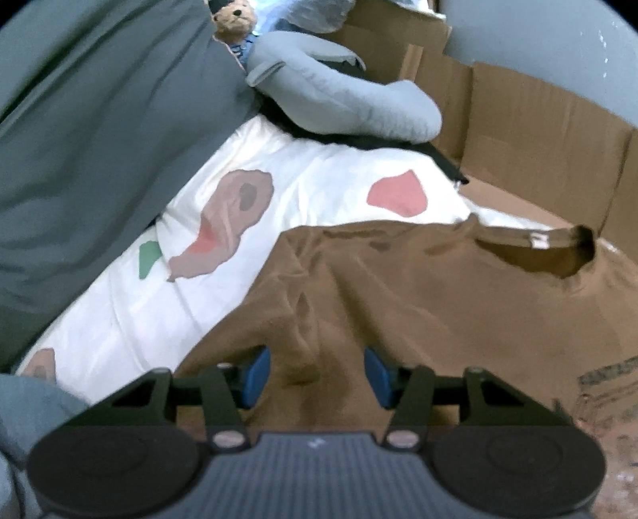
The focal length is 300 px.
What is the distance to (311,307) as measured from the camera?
214mm

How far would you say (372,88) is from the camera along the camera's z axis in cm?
32.2

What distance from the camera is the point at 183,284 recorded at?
0.825 feet

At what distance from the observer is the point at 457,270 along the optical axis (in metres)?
0.248

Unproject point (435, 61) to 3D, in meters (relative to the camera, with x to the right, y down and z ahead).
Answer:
(0.199, -0.344, 0.400)

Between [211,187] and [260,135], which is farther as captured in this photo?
[260,135]

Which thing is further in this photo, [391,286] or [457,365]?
[391,286]

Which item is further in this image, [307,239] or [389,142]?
[389,142]

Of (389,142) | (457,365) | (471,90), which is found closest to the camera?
(457,365)

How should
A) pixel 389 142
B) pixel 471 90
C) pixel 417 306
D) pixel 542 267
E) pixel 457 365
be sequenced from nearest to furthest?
pixel 457 365 < pixel 417 306 < pixel 542 267 < pixel 389 142 < pixel 471 90

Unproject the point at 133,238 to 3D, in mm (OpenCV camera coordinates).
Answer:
(-220, -28, 304)

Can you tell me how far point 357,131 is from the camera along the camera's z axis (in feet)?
1.134

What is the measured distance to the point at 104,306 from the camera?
0.243 metres

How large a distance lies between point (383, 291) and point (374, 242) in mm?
54

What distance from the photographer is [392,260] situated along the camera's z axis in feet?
0.797

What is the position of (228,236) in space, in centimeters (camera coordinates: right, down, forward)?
(-9.2, -2.5, 29.5)

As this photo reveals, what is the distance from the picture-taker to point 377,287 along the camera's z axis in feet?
0.727

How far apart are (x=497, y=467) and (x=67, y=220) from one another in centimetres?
36.4

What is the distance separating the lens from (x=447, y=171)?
40.3 cm

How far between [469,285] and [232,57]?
404mm

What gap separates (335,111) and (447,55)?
301 mm

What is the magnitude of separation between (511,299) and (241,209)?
0.279 meters

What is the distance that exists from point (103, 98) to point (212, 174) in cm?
16.5
